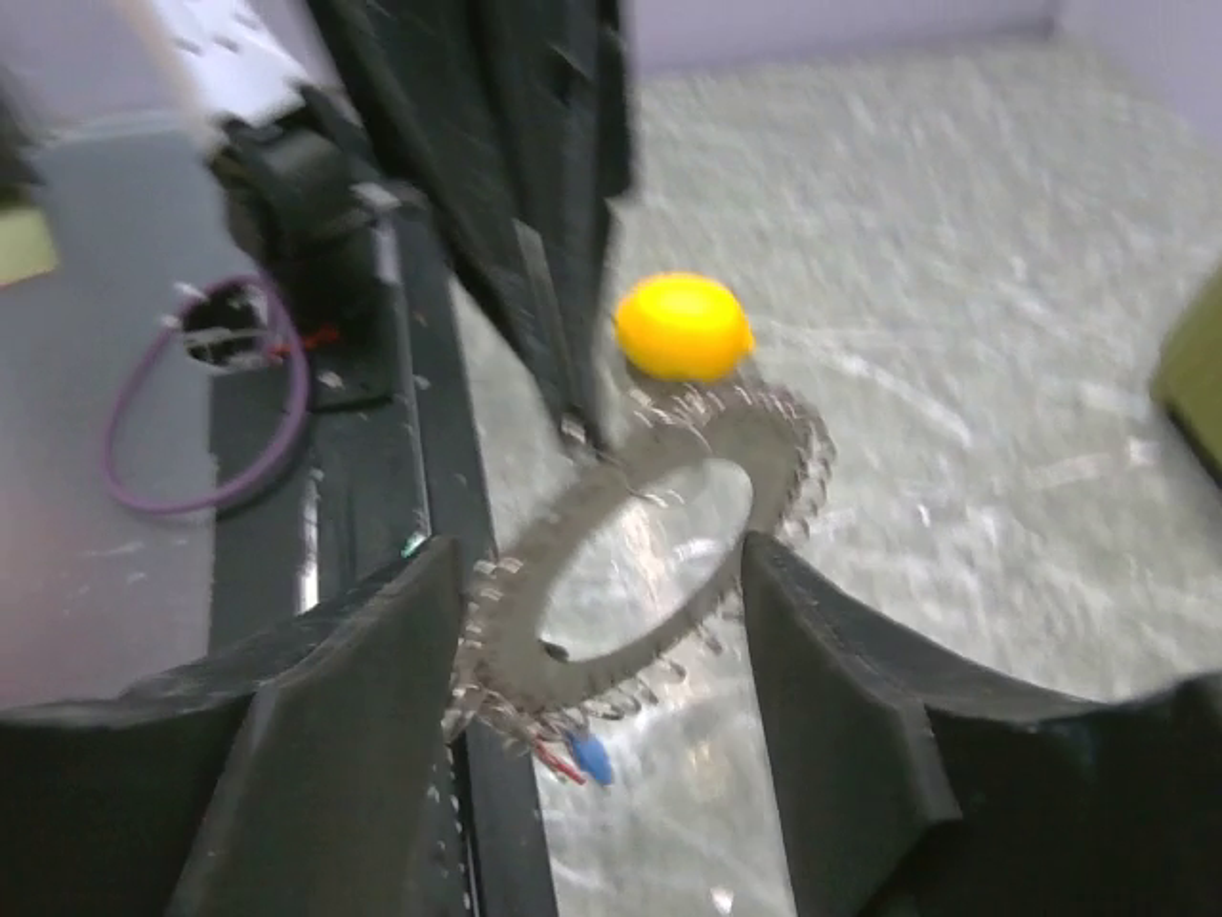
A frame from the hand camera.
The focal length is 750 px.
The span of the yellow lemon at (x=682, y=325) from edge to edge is 8 cm.
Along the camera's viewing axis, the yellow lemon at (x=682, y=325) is 46 cm out.
